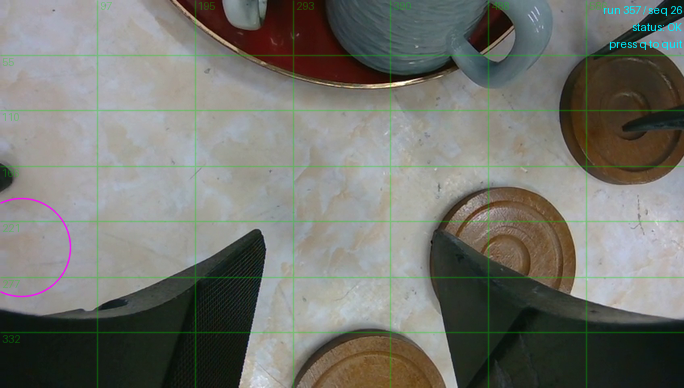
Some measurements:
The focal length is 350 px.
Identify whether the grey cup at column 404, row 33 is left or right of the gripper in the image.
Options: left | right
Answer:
right
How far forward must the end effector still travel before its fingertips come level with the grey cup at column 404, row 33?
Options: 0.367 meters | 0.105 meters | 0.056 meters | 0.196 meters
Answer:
0.105 meters
